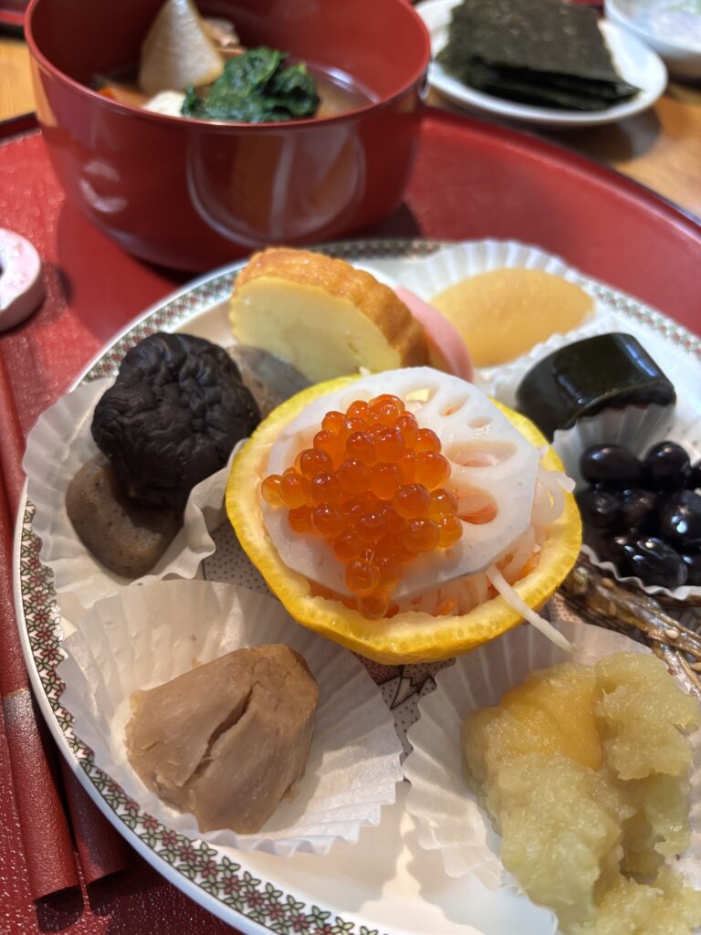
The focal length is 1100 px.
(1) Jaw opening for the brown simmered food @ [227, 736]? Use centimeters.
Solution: I'd say 3.5 cm.
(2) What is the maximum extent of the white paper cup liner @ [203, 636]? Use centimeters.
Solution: around 6.7 cm
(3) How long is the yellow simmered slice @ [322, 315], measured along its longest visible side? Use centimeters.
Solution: Best guess, 4.5 cm.
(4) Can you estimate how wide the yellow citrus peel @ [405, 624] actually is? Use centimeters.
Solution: About 6.1 cm.
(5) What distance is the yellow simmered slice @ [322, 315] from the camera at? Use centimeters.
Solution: Depth: 24.3 cm.
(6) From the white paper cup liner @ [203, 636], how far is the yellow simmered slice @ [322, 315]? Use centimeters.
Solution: Roughly 7.6 cm in a straight line.
